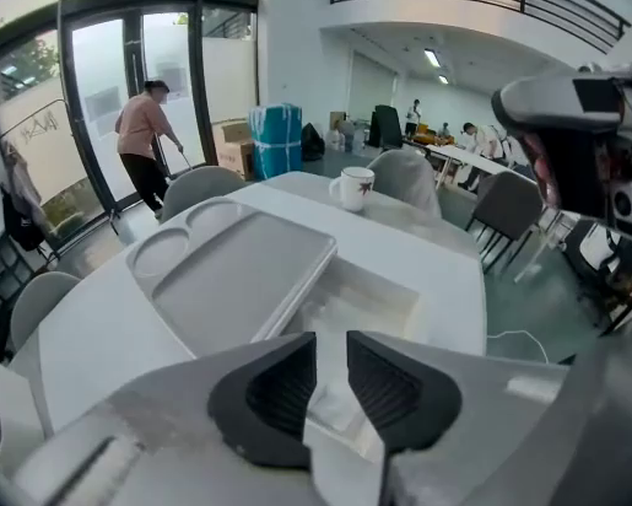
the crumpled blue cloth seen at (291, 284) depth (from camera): Not found
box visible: Yep
